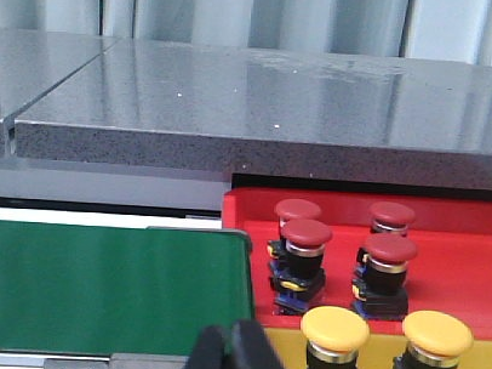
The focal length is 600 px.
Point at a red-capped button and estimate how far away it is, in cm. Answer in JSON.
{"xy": [302, 232], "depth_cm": 43.9}
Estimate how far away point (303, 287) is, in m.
0.440
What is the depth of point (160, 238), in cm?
43.1
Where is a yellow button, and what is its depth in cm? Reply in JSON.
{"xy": [335, 329], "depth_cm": 32.8}
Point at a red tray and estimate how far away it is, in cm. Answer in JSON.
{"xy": [491, 266], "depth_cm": 56.9}
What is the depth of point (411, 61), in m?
1.134
